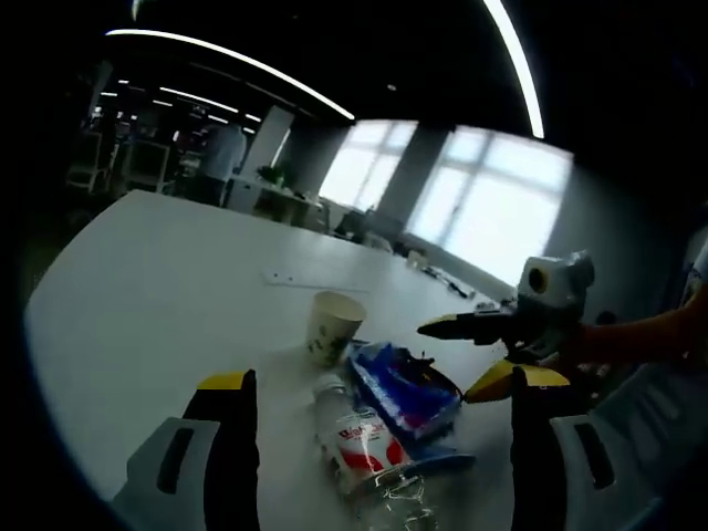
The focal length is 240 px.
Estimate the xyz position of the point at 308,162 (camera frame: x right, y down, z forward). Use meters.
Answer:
(-1.642, -2.622, 4.935)

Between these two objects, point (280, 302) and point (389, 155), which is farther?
point (389, 155)

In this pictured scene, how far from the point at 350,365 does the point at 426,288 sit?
0.812 metres

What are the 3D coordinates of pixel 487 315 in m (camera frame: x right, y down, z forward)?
(0.125, 0.049, 0.245)

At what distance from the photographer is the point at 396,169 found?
3.317 m

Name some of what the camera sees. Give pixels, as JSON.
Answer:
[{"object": "bare forearm", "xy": [642, 337]}]

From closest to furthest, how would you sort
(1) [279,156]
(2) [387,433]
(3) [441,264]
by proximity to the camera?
1. (2) [387,433]
2. (3) [441,264]
3. (1) [279,156]

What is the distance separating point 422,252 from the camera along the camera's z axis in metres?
2.912

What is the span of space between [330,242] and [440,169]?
2438mm

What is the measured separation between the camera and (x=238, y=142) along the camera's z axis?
73.39 inches

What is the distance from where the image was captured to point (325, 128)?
4688 millimetres

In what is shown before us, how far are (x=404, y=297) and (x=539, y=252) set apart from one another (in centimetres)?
204.8

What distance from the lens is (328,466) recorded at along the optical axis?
0.477 feet

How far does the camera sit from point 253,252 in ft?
1.716

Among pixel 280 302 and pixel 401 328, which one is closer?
pixel 280 302

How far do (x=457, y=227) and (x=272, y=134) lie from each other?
182.19 inches

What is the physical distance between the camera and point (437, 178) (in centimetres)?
287.5

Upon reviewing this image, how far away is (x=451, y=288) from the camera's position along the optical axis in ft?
4.560
